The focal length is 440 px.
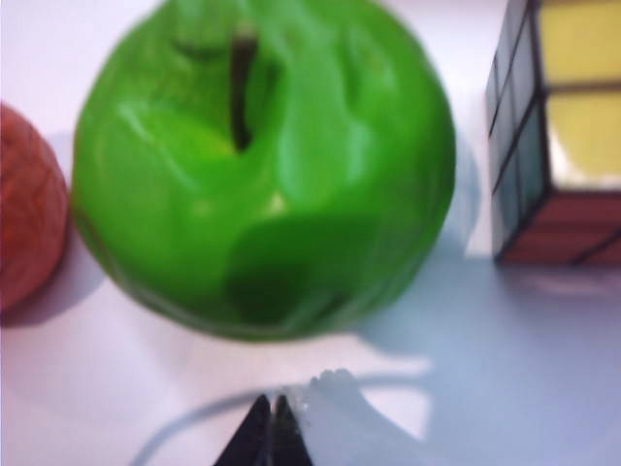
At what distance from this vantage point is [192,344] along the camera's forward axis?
13.7cm

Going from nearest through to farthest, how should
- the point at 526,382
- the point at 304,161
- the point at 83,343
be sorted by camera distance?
the point at 304,161 < the point at 526,382 < the point at 83,343

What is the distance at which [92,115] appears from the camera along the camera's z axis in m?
0.083

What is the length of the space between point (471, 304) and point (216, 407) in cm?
7.9

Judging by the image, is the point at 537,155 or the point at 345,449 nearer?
the point at 537,155

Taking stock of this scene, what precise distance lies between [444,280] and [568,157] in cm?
6.0

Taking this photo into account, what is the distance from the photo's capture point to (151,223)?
0.072 meters

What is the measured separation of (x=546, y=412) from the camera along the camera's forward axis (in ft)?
0.364

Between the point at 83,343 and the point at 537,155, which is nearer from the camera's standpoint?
the point at 537,155

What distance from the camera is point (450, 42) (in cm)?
14.5

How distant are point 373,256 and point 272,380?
70 millimetres

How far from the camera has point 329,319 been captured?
0.085 meters

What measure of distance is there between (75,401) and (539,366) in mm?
137

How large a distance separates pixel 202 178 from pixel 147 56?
0.028m

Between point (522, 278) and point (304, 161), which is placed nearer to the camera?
point (304, 161)

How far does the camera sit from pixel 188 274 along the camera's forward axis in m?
0.070

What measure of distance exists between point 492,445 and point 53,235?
13.6 centimetres

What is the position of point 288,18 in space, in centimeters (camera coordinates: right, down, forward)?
(-0.5, -3.6, 7.4)

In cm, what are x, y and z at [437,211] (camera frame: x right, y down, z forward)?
(2.2, -0.4, 8.1)

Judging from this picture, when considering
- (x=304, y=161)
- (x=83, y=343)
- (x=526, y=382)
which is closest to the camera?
(x=304, y=161)

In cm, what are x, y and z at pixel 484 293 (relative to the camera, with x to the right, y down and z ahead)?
(4.6, 1.7, 12.2)

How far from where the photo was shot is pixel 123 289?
0.277 ft

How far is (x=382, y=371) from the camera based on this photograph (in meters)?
0.122
